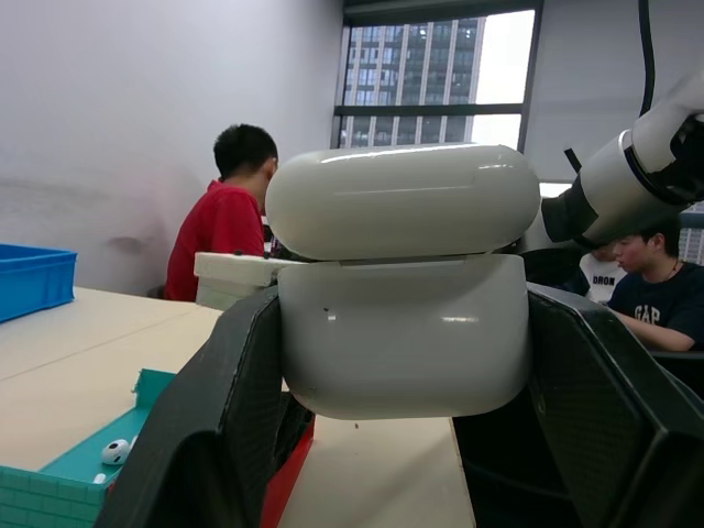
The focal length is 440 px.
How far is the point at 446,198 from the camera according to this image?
76 millimetres

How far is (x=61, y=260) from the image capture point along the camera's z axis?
71.0 centimetres

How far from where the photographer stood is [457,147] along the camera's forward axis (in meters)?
0.08

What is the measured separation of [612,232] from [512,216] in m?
0.29

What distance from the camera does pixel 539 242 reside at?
345 millimetres

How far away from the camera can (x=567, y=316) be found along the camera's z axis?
7.6 cm

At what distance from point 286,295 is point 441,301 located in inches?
1.22

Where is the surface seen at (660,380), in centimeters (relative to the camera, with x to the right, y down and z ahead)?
(4.4, 1.6, 6.0)

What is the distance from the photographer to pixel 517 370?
3.19 inches

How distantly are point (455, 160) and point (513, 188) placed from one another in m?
0.01

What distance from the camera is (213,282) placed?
19.7cm

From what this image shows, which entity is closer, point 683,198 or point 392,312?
point 392,312

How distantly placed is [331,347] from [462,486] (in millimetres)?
277

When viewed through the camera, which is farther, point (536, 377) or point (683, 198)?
point (683, 198)

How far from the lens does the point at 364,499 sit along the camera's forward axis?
283 mm

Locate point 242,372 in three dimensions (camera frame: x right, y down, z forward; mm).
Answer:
(-16, 16, 66)

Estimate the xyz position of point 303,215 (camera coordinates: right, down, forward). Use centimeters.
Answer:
(-0.8, -0.9, 7.8)

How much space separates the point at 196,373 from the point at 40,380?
0.45m

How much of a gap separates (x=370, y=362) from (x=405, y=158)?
0.04 m

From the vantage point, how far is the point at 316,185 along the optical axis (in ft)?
0.25

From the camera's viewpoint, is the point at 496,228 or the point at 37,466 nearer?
the point at 496,228
